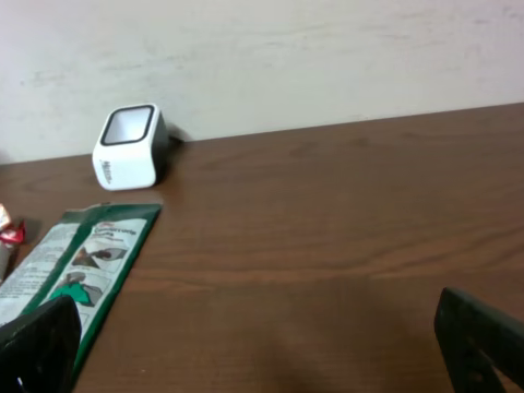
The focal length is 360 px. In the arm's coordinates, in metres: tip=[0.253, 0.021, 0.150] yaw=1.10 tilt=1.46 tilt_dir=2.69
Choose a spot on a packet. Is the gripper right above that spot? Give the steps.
Packet: pixel (68, 272)
Where the gripper would land: below the image
Offset right in the image ~ -0.210 m
Offset up in the image ~ 0.196 m
Image right, in the arm's axes = (cos(yaw), sin(yaw)) = (cos(1.10), sin(1.10)) = (0.454, 0.891)
Image up, in the arm's axes = (-sin(yaw), cos(yaw)) = (-0.891, 0.454)
Move = offset right * image right + offset up * image up = -0.210 * (0.454, 0.891) + 0.196 * (-0.891, 0.454) = (-0.270, -0.098) m
Target = tip + move = (0.253, 0.021) + (-0.270, -0.098) = (-0.017, -0.077) m
Length of the move = sqrt((-0.270)**2 + (-0.098)**2) = 0.287 m
Lined up (within 0.02 m)? 0.287 >= 0.02, so no
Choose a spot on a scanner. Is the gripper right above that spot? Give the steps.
Scanner: pixel (130, 146)
Where the gripper would land: below the image
Offset right in the image ~ -0.188 m
Offset up in the image ~ 0.387 m
Image right, in the arm's axes = (cos(yaw), sin(yaw)) = (cos(1.10), sin(1.10)) = (0.454, 0.891)
Image up, in the arm's axes = (-sin(yaw), cos(yaw)) = (-0.891, 0.454)
Move = offset right * image right + offset up * image up = -0.188 * (0.454, 0.891) + 0.387 * (-0.891, 0.454) = (-0.430, 0.008) m
Target = tip + move = (0.253, 0.021) + (-0.430, 0.008) = (-0.177, 0.029) m
Length of the move = sqrt((-0.430)**2 + 0.008**2) = 0.430 m
Lined up (within 0.02 m)? 0.430 >= 0.02, so no
